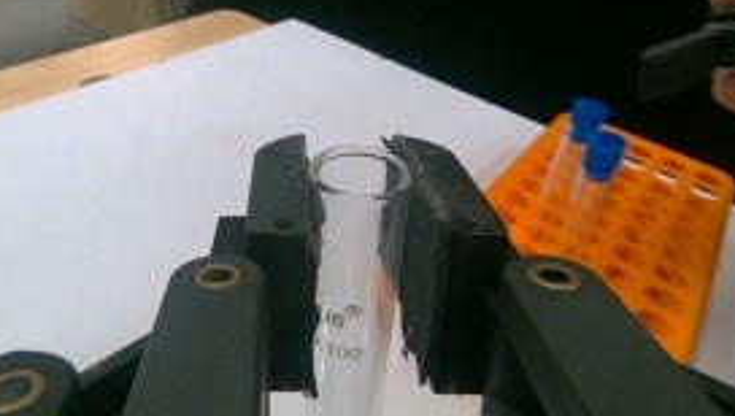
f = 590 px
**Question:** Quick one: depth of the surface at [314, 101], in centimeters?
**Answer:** Looks like 52.1 centimeters.

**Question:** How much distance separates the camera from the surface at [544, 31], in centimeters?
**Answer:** About 109.6 centimeters.

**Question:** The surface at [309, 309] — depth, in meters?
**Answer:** I'd estimate 0.085 meters.

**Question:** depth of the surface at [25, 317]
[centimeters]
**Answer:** Around 28.1 centimeters.

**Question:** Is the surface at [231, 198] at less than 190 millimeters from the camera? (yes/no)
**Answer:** No.

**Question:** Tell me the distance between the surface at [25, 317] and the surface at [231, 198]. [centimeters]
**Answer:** Roughly 15.0 centimeters.

